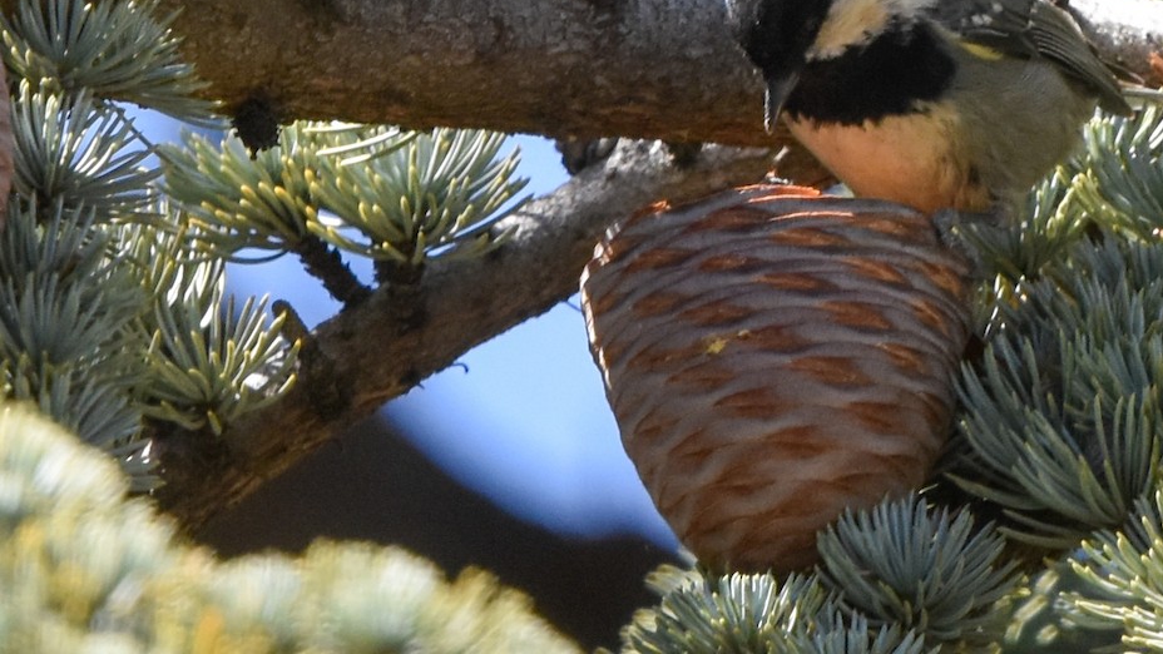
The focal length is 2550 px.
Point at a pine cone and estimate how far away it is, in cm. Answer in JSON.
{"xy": [776, 360], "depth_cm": 38.5}
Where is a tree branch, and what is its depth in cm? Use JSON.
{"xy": [434, 323], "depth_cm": 47.2}
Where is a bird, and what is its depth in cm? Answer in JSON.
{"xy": [911, 58], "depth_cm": 53.7}
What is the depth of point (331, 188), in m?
0.455
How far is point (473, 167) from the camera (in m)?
0.466
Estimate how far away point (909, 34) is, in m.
0.540
